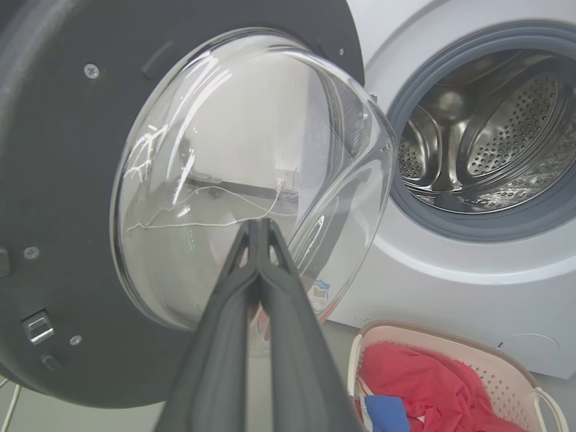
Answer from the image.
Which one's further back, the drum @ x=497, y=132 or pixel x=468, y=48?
The farther one is the drum @ x=497, y=132.
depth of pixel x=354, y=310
About 685mm.
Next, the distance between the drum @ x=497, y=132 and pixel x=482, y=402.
It comes to 626mm.
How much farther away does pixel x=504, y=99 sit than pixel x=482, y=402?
By about 180mm.
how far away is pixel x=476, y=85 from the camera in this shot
Pixel x=476, y=85 sits about 723mm away.
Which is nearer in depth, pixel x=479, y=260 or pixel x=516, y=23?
Pixel x=516, y=23 is in front.
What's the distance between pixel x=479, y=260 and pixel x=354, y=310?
Roughly 274mm in a straight line.
